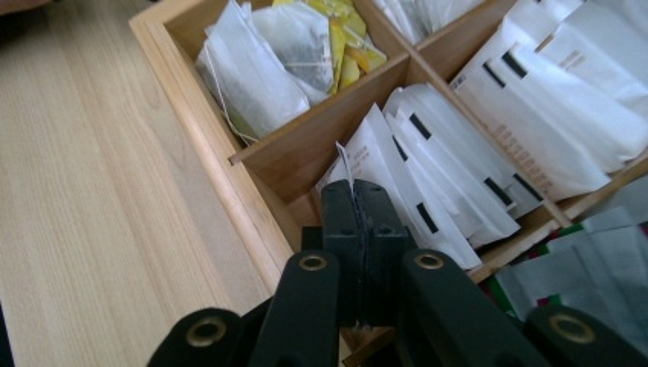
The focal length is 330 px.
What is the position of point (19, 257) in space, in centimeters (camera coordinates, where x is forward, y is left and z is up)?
(18.9, 17.4, -4.3)

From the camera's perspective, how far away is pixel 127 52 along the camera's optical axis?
8.74 inches

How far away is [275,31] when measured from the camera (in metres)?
0.130

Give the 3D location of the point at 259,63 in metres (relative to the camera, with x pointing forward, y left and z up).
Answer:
(0.121, 0.023, 0.044)

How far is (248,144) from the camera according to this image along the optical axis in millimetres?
130

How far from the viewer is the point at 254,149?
0.109m

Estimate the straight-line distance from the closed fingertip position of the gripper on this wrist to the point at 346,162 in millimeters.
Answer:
21

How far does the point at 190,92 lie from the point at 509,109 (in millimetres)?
108

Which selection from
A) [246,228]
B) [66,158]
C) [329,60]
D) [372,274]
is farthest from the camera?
[66,158]

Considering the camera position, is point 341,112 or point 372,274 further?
point 341,112

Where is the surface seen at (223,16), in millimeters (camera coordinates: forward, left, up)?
(121, 36, 61)

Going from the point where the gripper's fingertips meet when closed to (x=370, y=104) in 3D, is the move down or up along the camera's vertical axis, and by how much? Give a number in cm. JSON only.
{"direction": "up", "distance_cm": 3.5}

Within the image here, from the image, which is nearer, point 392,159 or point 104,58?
point 392,159

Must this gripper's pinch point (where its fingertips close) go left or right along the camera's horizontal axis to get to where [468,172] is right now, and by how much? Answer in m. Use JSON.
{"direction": "right", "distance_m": 0.036}

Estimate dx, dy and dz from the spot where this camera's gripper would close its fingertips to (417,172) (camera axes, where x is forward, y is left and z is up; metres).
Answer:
(-0.002, -0.023, 0.010)

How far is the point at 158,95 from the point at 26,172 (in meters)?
0.094

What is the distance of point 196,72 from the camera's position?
13.3 centimetres

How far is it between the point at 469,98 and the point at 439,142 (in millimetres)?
22

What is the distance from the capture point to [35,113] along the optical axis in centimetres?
21.7

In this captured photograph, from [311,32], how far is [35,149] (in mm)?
200

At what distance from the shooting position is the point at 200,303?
0.171m

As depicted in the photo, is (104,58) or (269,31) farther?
(104,58)

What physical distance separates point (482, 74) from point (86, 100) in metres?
0.233

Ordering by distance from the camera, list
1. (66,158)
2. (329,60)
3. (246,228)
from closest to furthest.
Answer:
(246,228) < (329,60) < (66,158)

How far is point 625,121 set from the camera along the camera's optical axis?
98mm

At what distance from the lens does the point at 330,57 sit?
0.126 m
